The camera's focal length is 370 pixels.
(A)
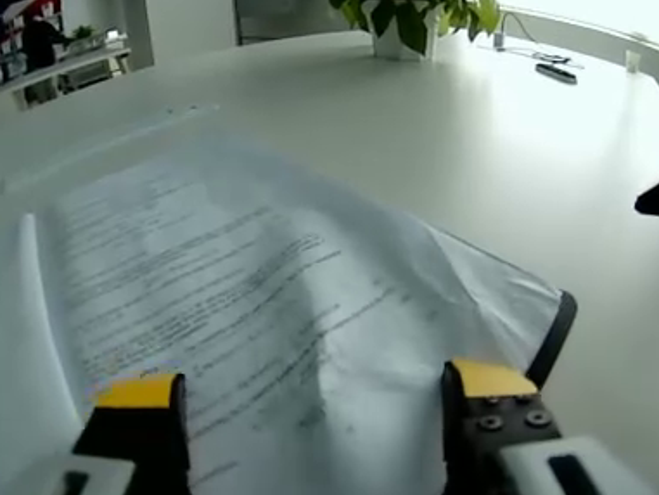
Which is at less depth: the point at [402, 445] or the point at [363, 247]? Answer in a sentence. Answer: Of the point at [402, 445] and the point at [363, 247], the shallower in depth is the point at [402, 445].
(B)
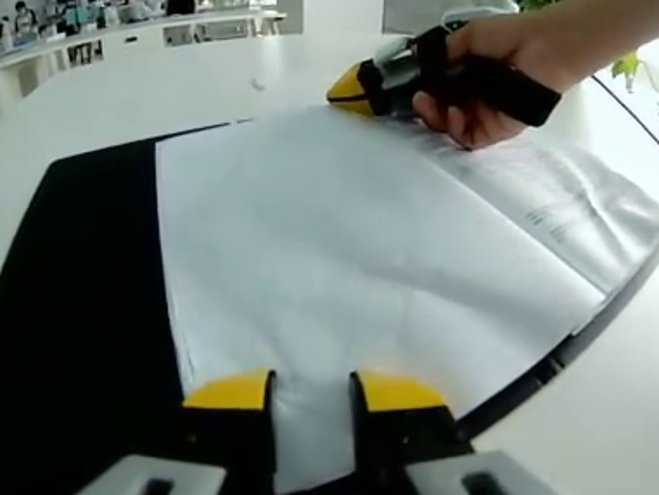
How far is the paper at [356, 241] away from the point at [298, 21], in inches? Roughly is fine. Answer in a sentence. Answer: From the paper at [356, 241] to the point at [298, 21] it is 112 inches.
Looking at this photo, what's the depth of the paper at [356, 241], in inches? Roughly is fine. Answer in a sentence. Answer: The z-distance from the camera to the paper at [356, 241] is 7 inches.
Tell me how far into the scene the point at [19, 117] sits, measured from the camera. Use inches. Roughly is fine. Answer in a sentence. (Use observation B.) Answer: The point at [19, 117] has a depth from the camera of 16 inches.
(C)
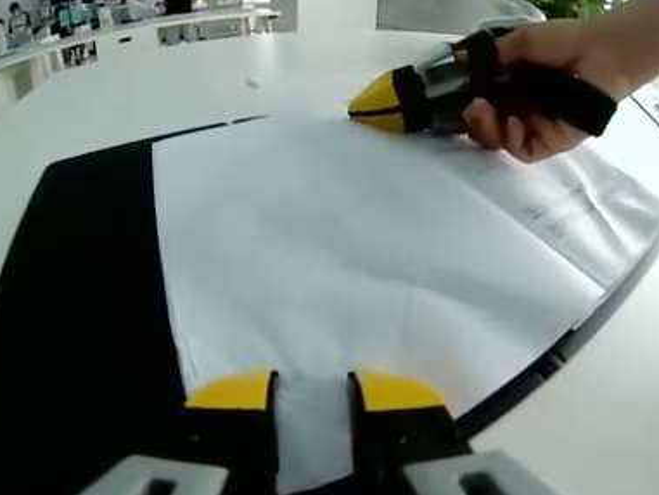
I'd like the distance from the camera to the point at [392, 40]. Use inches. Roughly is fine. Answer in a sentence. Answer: The distance between the lens and the point at [392, 40] is 32 inches.
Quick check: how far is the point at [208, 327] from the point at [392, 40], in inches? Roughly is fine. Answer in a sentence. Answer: Between the point at [208, 327] and the point at [392, 40], the distance is 36 inches.
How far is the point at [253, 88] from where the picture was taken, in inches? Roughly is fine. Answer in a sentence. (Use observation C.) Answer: Measured from the camera, the point at [253, 88] is 17 inches away.
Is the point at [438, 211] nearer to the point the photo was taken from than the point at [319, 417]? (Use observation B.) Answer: No.
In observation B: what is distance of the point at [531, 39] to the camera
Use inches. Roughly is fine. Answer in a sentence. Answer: The distance between the lens and the point at [531, 39] is 7 inches.
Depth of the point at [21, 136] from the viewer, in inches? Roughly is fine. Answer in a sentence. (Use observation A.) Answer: The point at [21, 136] sits 18 inches from the camera.
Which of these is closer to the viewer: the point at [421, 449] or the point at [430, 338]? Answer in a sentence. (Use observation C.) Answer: Of the point at [421, 449] and the point at [430, 338], the one in front from the camera's view is the point at [421, 449].
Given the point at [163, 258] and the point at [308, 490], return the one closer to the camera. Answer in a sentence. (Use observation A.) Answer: The nearer to the camera, of the point at [163, 258] and the point at [308, 490], is the point at [308, 490].
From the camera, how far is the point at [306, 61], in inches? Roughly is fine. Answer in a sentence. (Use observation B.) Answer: The camera is separated from the point at [306, 61] by 23 inches.
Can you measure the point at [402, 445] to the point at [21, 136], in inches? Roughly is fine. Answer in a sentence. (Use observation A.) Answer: The segment joining the point at [402, 445] and the point at [21, 136] has a length of 28 inches.
